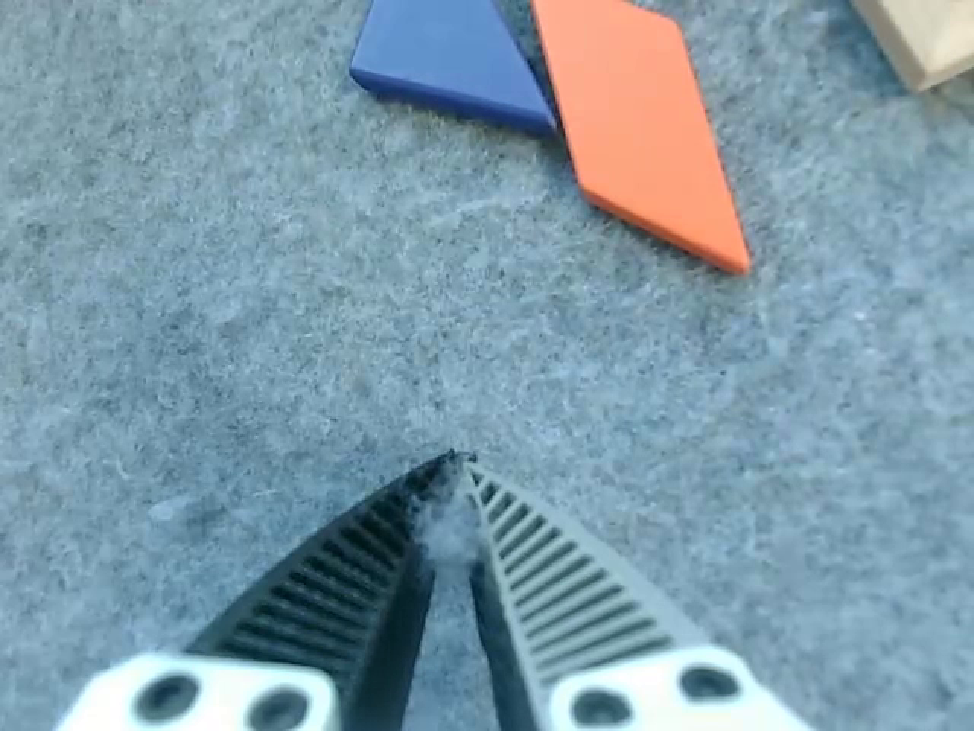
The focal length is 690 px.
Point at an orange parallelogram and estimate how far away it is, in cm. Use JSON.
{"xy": [630, 105], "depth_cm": 12.8}
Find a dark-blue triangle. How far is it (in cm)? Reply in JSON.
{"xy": [445, 54], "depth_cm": 13.8}
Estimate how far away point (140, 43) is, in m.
0.173
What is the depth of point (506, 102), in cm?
13.4
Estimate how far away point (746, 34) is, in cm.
13.2
